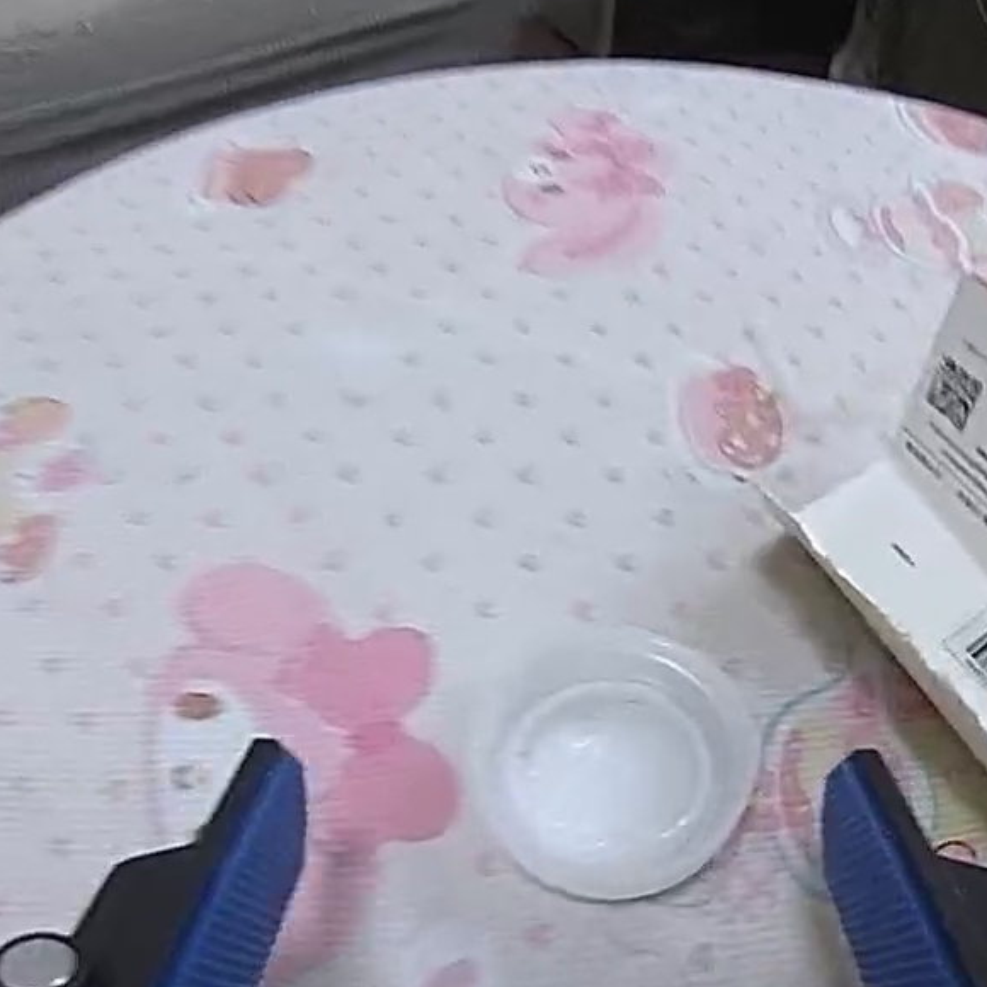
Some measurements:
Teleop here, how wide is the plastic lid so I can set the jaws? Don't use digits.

Four centimetres

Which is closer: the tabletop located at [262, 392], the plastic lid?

The plastic lid

